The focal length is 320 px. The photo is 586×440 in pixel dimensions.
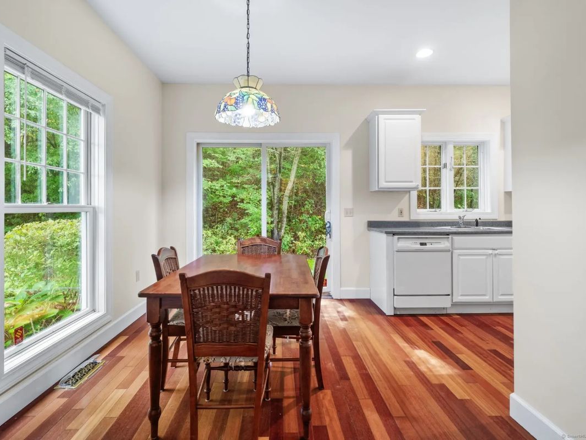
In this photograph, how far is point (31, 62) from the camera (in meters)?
1.89

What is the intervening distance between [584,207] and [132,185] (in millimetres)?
3367

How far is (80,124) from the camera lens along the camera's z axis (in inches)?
98.4

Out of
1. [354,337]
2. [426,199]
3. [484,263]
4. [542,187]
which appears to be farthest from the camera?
[426,199]

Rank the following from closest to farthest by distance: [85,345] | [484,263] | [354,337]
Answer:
[85,345] < [354,337] < [484,263]

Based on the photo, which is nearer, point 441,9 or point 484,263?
point 441,9

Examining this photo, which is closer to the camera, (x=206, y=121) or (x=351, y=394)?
(x=351, y=394)

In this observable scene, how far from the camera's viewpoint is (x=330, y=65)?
3.51 meters

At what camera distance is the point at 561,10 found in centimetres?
141

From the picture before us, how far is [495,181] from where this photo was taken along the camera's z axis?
407 centimetres

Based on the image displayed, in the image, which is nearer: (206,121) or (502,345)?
(502,345)

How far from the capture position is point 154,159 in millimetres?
3741

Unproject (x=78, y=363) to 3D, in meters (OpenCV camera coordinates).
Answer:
(-1.56, 1.04, 2.26)

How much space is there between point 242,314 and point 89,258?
1854 mm

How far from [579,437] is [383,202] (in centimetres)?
294

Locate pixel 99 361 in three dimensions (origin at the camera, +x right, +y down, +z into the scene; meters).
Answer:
(-1.45, 1.06, 2.32)

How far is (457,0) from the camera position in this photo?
8.18 feet

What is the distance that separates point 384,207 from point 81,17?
3529mm

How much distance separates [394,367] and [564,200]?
1.52 meters

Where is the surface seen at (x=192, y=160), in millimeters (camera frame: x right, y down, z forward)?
(-1283, -752, 3992)

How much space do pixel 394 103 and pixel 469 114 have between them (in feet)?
3.19

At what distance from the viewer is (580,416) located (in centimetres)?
135

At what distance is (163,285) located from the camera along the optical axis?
165 cm
